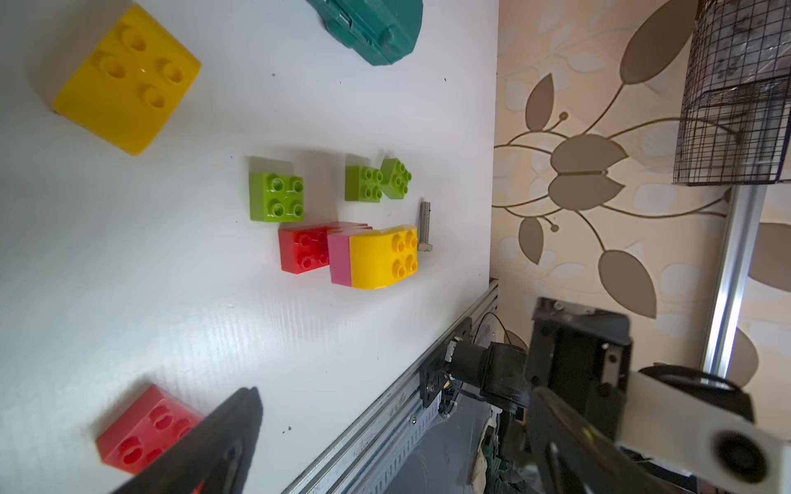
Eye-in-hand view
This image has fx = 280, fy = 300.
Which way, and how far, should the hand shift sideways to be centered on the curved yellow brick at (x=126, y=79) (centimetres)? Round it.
12 centimetres to the left
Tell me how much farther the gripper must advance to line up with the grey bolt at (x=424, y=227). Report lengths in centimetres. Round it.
29 centimetres
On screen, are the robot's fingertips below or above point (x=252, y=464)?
above
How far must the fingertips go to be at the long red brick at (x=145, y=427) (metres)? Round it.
0.14 metres
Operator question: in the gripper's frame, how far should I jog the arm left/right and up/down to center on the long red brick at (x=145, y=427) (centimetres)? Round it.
13 centimetres to the left, then 6 centimetres down
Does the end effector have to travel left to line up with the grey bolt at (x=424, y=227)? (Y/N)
N
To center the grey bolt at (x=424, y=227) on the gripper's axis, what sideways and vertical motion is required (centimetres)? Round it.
4 centimetres to the right, then 6 centimetres down
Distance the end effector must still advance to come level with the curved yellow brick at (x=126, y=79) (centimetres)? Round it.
8 centimetres
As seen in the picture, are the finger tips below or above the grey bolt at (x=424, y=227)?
below
